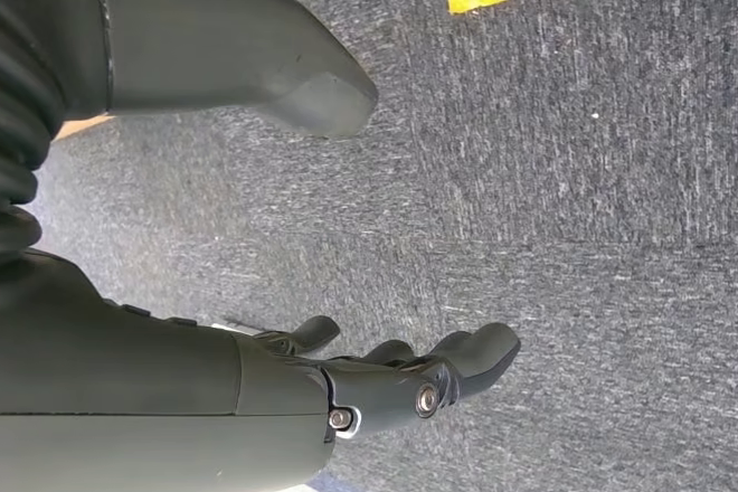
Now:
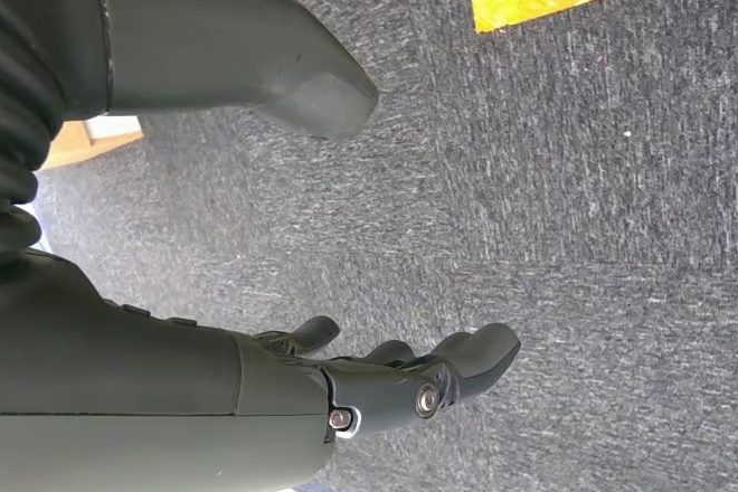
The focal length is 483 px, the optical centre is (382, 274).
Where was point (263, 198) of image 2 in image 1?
[240, 179]
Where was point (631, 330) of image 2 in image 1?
[598, 307]
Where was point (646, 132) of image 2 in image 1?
[613, 114]
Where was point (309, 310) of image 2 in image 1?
[287, 291]
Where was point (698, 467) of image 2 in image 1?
[659, 436]
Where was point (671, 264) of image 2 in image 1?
[635, 243]
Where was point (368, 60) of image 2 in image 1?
[343, 40]
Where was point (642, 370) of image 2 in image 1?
[608, 345]
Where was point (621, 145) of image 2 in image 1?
[589, 127]
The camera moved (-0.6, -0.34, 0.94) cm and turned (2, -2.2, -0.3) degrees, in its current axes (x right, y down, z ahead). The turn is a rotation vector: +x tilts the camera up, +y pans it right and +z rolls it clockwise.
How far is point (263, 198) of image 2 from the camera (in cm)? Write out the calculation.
In image 1: (240, 179)
Lens distortion: small
Corrected for the turn = (240, 179) rotated by (-2, 2.2, 0.3) degrees = (261, 197)
Disparity in x = 261 - 263 = -2 px, too small to triangulate
Depth by eye ≈ 80.4 cm
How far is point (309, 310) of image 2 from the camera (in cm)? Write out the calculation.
In image 1: (287, 291)
Lens distortion: small
Corrected for the turn = (287, 291) rotated by (-2, 2.2, 0.3) degrees = (306, 307)
Disparity in x = 306 - 309 = -3 px, too small to triangulate
Depth by eye ≈ 83.8 cm
